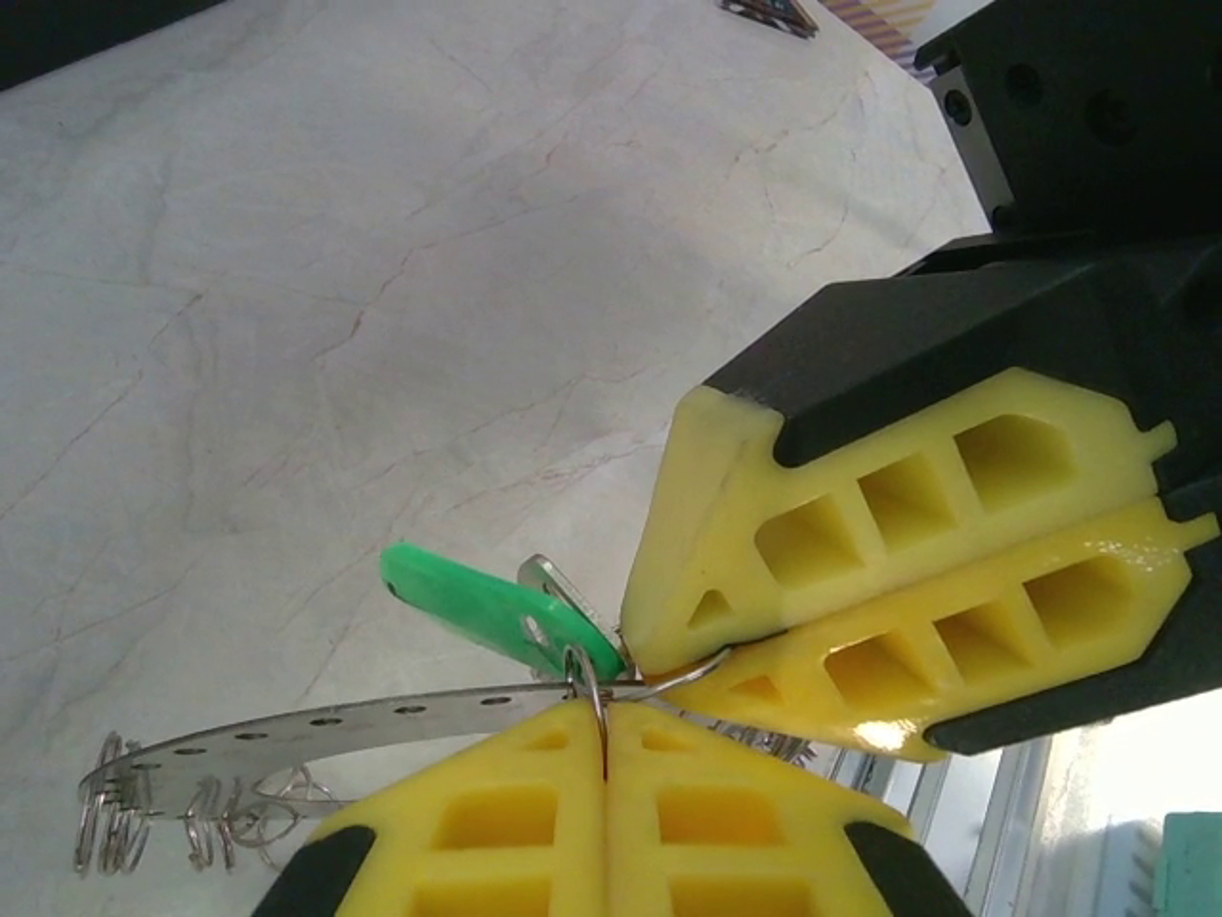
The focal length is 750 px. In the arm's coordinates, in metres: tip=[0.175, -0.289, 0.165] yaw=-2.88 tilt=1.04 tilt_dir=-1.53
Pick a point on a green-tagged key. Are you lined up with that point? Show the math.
Green-tagged key: pixel (503, 616)
Going straight down, the gripper lands at: (425, 841)
Gap right in the picture ≈ -0.012 m (measured parallel to the ground, though from here the point appears right of the landing spot)
Gap up in the picture ≈ 0.019 m
Picture right, in the arm's axes = (cos(yaw), sin(yaw)) = (cos(-2.88), sin(-2.88)) = (-0.966, -0.259)
Picture up, in the arm's axes = (-sin(yaw), cos(yaw)) = (0.259, -0.966)
Move = gap right × picture right + gap up × picture up = -0.012 × (-0.966, -0.259) + 0.019 × (0.259, -0.966) = (0.017, -0.015) m
New position = tip + move = (0.175, -0.289) + (0.017, -0.015) = (0.192, -0.304) m
Distance to move = √(0.017² + (-0.015)²) = 0.023 m
Lined up (within 0.02 m)? 0.023 ≥ 0.02, so no
